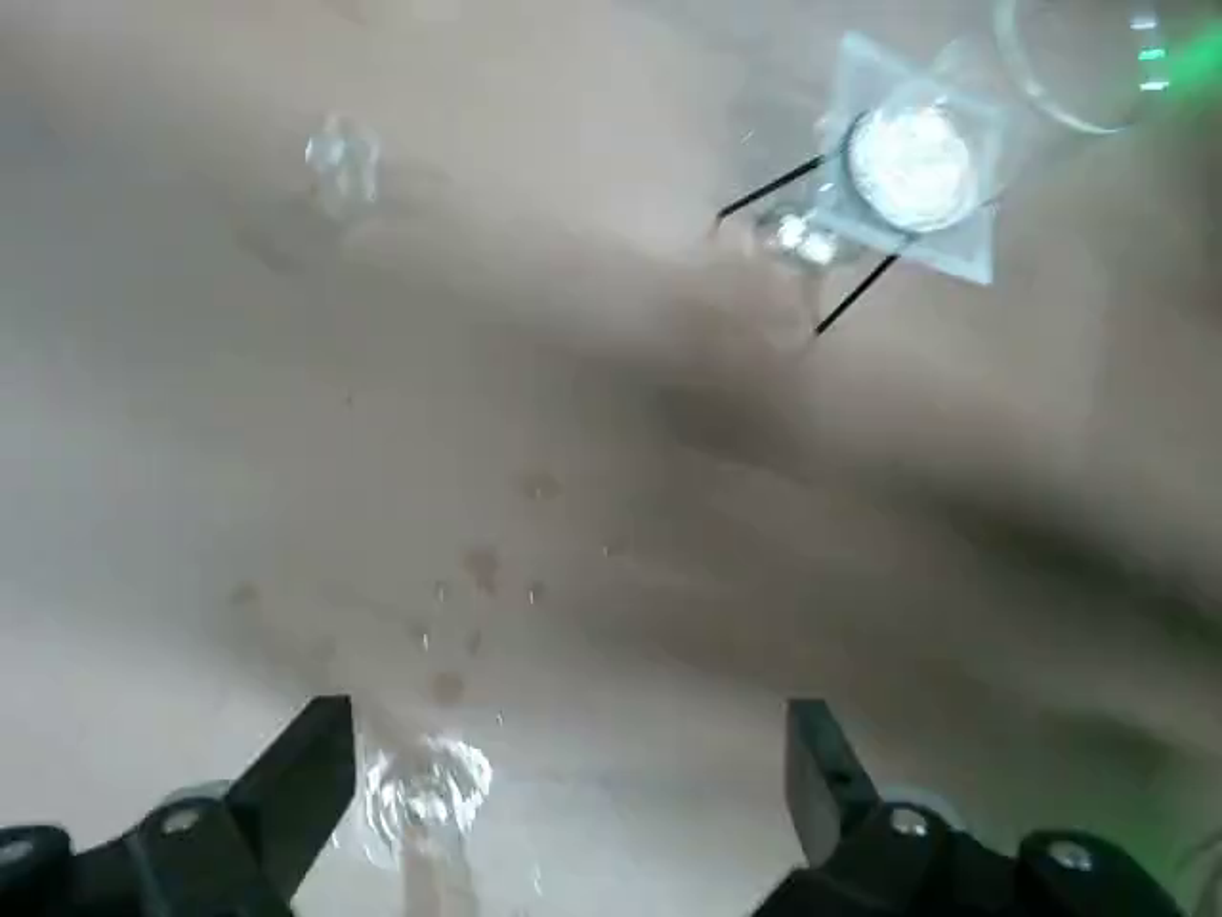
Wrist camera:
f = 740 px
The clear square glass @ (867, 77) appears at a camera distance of 44 cm.
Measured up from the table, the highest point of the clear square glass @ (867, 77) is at 14 cm.
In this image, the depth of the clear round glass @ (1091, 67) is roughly 69 cm.
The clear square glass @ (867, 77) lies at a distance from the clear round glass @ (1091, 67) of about 41 cm.
